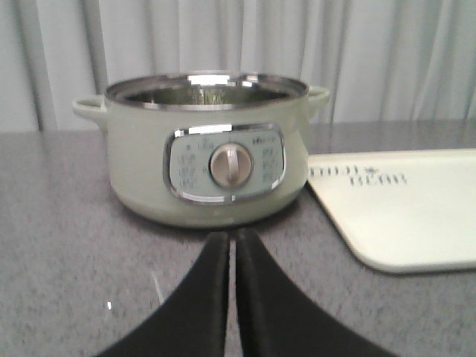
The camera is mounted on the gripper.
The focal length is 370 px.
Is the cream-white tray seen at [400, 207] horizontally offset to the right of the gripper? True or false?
true

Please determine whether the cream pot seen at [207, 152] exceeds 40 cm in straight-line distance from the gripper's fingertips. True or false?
false

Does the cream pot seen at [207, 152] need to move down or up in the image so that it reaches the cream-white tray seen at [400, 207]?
down

